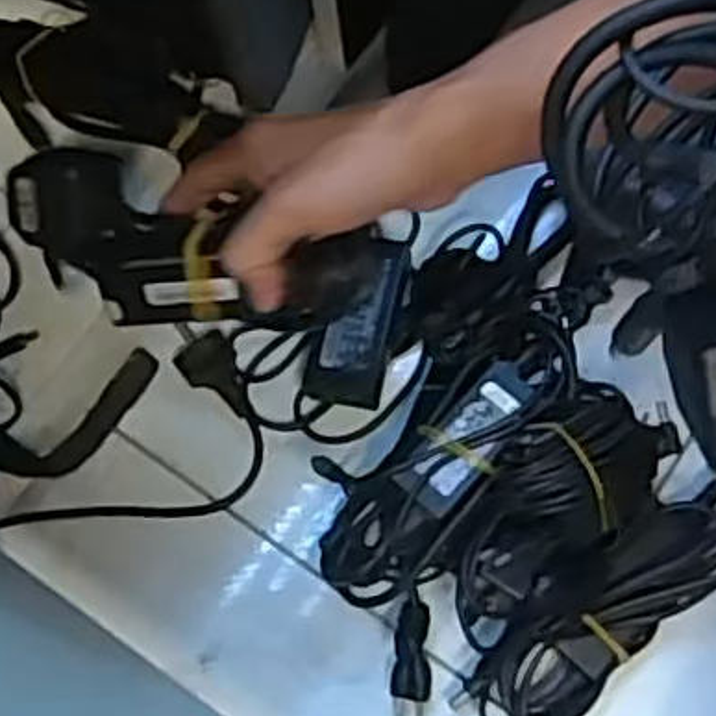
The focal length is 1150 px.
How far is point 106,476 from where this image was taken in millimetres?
718

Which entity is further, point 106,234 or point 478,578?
point 478,578

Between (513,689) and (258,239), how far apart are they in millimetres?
309

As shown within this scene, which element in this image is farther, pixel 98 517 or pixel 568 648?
pixel 98 517

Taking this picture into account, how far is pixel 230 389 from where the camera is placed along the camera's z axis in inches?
28.34

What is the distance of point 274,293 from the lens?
1.606ft

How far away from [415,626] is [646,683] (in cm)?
13.7

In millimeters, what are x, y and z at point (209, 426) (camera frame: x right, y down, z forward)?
(-93, 43, 720)

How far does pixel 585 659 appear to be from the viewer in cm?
64.6

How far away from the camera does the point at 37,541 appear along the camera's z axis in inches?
27.60

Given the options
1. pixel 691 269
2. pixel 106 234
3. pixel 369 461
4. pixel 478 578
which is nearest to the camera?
pixel 691 269

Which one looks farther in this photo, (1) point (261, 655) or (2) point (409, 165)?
(1) point (261, 655)

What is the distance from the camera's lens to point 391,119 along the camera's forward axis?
0.469m

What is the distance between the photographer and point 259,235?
0.473 meters

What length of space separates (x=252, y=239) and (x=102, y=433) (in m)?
0.285

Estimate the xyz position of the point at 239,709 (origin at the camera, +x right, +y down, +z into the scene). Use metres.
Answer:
(-0.068, 0.203, 0.669)

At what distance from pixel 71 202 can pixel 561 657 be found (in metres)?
0.363

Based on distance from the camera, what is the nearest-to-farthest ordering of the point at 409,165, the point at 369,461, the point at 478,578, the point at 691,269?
the point at 691,269 < the point at 409,165 < the point at 478,578 < the point at 369,461

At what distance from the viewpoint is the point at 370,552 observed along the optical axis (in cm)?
64.5

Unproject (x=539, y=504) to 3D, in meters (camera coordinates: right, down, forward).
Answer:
(0.093, 0.075, 0.591)

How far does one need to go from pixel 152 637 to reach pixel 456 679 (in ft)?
0.598

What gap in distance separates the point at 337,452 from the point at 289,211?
10.79 inches

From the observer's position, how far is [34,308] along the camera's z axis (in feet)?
2.132
